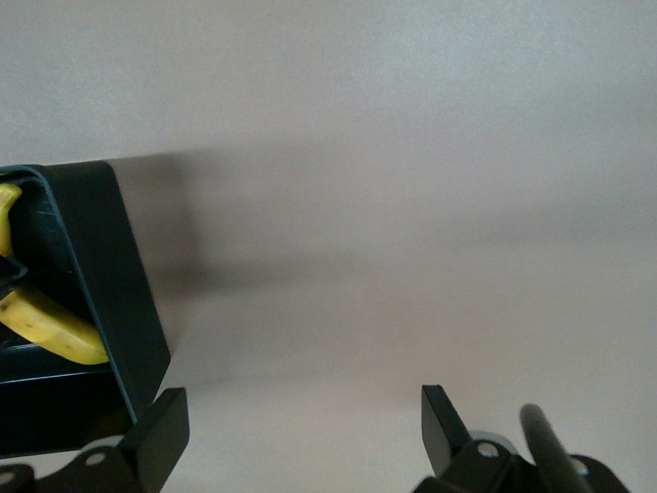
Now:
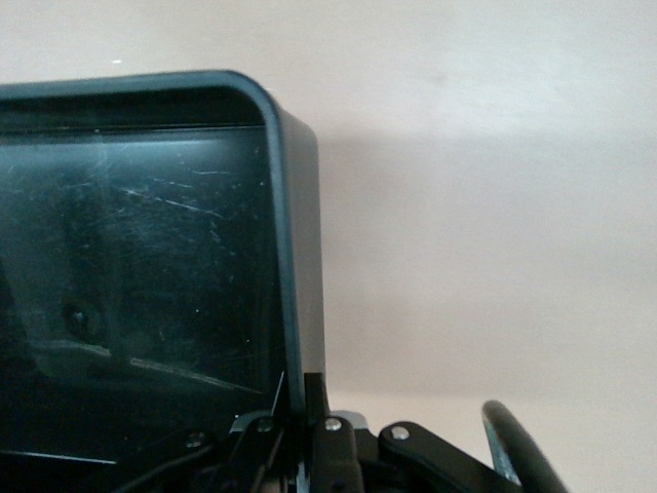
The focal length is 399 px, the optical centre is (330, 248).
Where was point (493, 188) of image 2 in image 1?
[529, 64]
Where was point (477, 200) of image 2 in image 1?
[514, 81]
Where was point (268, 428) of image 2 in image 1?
on the gripper
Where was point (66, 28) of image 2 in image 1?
out of view
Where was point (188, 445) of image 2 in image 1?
on the gripper
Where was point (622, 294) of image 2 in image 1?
out of view
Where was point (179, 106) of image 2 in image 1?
moved
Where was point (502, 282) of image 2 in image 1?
[550, 169]
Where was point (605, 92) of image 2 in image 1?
out of view
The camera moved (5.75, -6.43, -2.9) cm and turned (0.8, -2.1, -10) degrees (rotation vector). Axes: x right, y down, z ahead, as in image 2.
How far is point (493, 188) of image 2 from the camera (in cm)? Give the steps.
Same point in image 1: (529, 64)
Lens distortion: small
Corrected for the turn = (529, 64) rotated by (-0.8, 2.1, 10) degrees = (575, 106)
Disparity in x = 575 - 493 = 82 px
Pixels from centre = 575 - 330 = 245 px
Depth = (focal length · move right - pixels from centre · move ahead) / disparity = (399 · 5.75 - 245 · (-2.9)) / 82 = (2294.25 - (-710.5)) / 82 = 3004.75 / 82 = 36.6 cm
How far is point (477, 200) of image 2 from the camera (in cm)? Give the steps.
Same point in image 1: (514, 81)
Lens distortion: small
Corrected for the turn = (514, 81) rotated by (-0.8, 2.1, 10) degrees = (557, 121)
Disparity in x = 557 - 477 = 80 px
Pixels from centre = 557 - 330 = 227 px
Depth = (focal length · move right - pixels from centre · move ahead) / disparity = (399 · 5.75 - 227 · (-2.9)) / 80 = (2294.25 - (-658.3)) / 80 = 2952.55 / 80 = 36.9 cm
